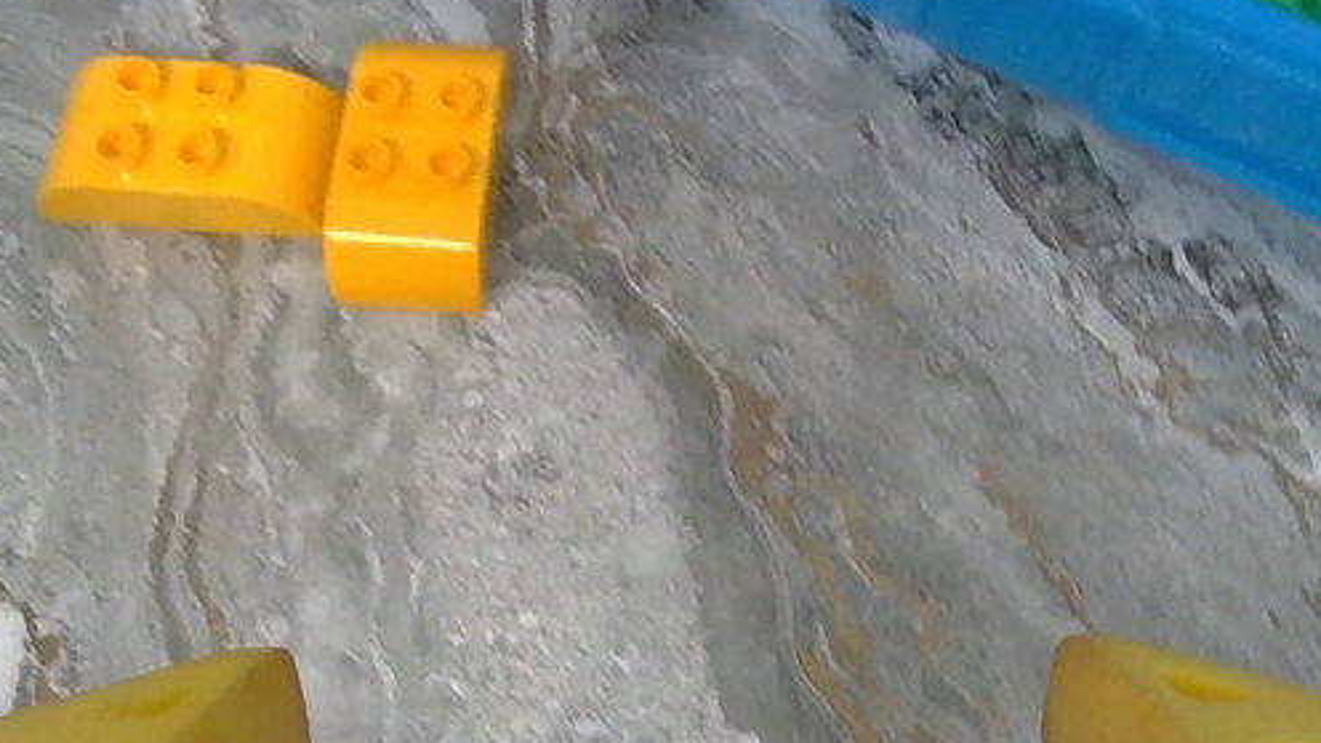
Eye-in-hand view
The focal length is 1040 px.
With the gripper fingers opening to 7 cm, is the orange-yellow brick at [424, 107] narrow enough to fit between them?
yes
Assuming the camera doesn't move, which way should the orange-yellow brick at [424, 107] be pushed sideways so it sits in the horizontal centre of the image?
right
